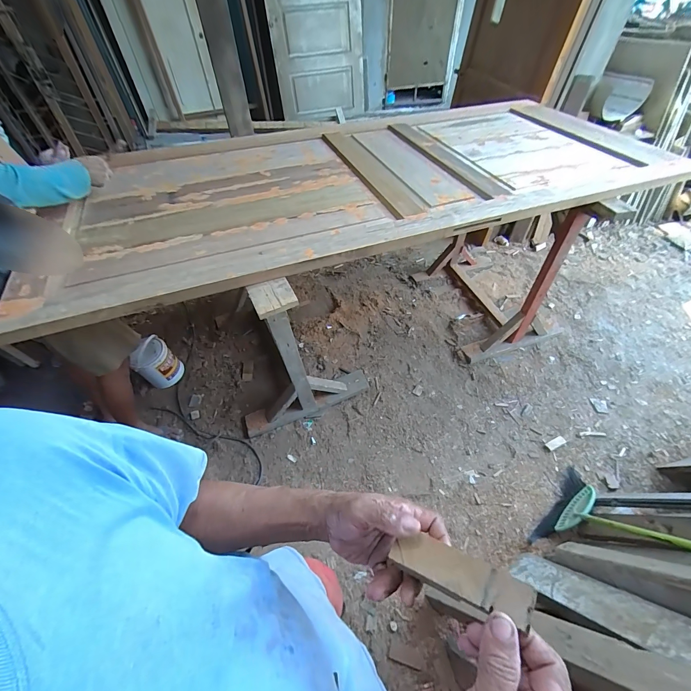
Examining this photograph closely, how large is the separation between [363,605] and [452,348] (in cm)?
125.1

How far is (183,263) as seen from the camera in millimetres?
888

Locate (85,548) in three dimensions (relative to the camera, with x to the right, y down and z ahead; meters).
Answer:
(-0.156, 0.122, 0.195)

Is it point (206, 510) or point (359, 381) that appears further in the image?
point (359, 381)

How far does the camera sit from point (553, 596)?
91.6 cm

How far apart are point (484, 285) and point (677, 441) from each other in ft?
4.056

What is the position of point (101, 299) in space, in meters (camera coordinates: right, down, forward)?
(-0.586, -0.108, 0.802)

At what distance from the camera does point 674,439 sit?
140.3 cm

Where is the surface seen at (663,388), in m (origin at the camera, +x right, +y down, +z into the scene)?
(1.550, 0.214, 1.574)

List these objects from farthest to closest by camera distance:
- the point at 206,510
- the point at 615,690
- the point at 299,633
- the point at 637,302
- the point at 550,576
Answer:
the point at 637,302 > the point at 550,576 > the point at 615,690 > the point at 206,510 > the point at 299,633

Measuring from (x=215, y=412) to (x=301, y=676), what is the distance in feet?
4.658

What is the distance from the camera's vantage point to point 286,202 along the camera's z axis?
3.571 ft

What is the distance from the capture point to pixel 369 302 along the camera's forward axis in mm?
2027

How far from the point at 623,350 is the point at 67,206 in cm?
248.6

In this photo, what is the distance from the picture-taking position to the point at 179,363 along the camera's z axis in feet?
5.498

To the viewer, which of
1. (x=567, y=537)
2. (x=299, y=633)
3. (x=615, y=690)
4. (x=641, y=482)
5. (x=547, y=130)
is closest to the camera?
(x=299, y=633)

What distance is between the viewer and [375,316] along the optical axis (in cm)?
196.3

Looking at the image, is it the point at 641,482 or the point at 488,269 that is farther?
the point at 488,269

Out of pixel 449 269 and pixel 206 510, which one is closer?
pixel 206 510

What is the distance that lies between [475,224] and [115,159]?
1.295m

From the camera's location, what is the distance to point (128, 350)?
118.7cm

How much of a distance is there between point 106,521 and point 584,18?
2778 millimetres

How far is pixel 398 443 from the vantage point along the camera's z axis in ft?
4.858
